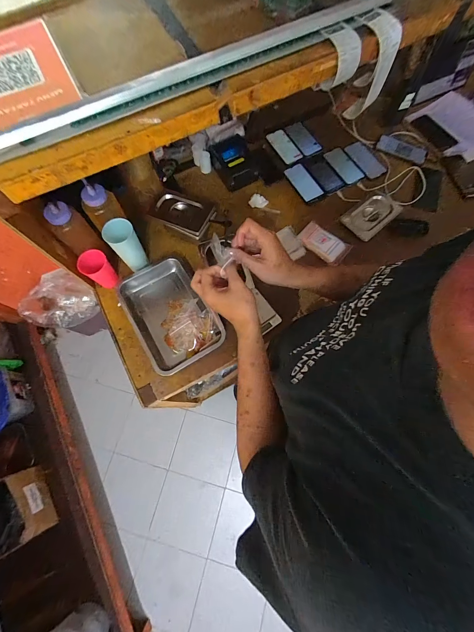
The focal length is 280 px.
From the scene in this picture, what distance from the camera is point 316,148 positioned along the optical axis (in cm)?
96.6

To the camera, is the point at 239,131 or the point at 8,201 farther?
the point at 239,131

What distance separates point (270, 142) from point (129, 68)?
550mm

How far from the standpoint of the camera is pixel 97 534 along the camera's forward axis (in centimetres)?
125.8

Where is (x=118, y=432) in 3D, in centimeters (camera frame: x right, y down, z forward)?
(-63.9, 62.8, 149.0)

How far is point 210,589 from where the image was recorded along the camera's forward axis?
55.50 inches

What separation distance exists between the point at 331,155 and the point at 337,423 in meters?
0.994

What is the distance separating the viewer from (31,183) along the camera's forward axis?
1.581ft

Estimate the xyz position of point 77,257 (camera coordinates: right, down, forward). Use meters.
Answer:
(-0.434, -0.160, 0.753)

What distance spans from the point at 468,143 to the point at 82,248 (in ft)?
4.228

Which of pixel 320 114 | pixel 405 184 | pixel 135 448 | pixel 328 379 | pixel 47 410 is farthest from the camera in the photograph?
pixel 135 448

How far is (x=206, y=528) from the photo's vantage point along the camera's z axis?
4.701 feet

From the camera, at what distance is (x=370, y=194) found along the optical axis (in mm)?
902

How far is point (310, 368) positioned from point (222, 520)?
139.4 centimetres

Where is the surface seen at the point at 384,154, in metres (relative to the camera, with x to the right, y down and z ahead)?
(0.501, -0.550, 0.939)

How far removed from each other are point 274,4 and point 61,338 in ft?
5.484

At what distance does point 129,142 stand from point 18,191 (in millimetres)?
211

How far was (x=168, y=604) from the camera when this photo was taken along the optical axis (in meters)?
1.301

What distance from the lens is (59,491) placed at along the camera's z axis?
1.221 m

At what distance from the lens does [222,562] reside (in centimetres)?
131.1

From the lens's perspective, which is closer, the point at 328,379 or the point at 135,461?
the point at 328,379

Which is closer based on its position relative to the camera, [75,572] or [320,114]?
[320,114]

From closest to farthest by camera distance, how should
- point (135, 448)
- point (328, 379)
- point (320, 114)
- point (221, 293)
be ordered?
point (328, 379), point (221, 293), point (320, 114), point (135, 448)
